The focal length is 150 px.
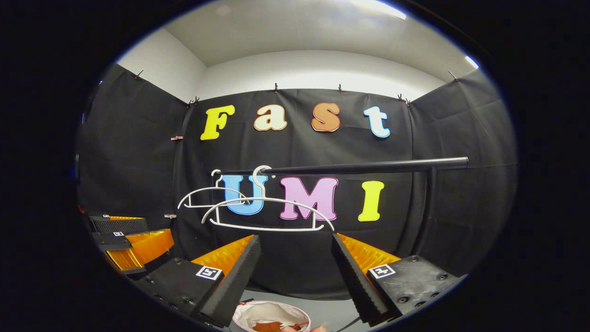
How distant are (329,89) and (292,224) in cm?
119.6

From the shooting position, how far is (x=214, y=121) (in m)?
1.012

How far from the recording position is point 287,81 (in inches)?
46.63

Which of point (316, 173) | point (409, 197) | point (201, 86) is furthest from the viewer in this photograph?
point (201, 86)

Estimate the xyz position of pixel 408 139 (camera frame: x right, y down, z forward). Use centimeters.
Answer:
(89.8, -24.3, 92.0)

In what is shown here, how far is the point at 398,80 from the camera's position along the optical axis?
4.032 ft

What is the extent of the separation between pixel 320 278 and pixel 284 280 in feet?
0.915

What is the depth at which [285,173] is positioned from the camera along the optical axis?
1.086ft

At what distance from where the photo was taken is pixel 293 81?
3.889 feet

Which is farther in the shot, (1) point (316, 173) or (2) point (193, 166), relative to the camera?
(2) point (193, 166)

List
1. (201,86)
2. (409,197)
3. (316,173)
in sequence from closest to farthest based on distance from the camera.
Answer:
(316,173) → (409,197) → (201,86)

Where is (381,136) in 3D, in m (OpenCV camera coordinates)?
(0.634, -0.249, 0.945)

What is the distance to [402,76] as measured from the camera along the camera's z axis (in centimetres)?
124.7

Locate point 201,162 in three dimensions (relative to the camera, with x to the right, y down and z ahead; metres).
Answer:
(-0.709, -0.036, 0.980)

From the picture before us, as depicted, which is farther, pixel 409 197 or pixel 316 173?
pixel 409 197

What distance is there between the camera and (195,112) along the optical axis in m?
0.996

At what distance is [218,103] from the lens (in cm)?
104.1

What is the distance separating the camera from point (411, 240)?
721mm

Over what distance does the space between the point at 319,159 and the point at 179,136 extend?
1123mm

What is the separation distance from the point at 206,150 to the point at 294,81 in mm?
1027

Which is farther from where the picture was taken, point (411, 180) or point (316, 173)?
point (411, 180)

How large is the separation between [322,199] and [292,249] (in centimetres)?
43.3

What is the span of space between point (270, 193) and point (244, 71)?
141.2 cm
